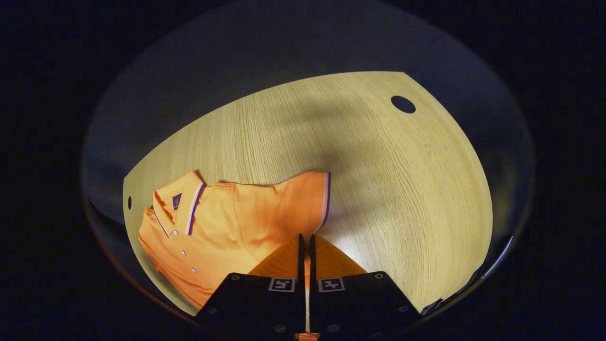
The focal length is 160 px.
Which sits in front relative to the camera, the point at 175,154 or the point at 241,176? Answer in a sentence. When the point at 175,154 and the point at 241,176 are compared by distance to the camera, the closer is the point at 241,176.
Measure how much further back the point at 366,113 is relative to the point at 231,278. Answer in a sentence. The depth offset of the point at 366,113 relative to the point at 231,278 is 6.3 in.
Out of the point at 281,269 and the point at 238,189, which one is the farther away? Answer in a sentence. Ranking the point at 281,269 and the point at 238,189 by depth, the farther comes out as the point at 238,189.
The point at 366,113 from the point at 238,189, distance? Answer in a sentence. In the real scene, the point at 366,113 and the point at 238,189 are separated by 9.8 in, point to point.
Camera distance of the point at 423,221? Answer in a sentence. Relative to the camera, the point at 423,221 sits at a depth of 6.3 in.
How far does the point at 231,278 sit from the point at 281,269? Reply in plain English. Straight-line distance, the point at 281,269 to the point at 231,278: 1.5 in.
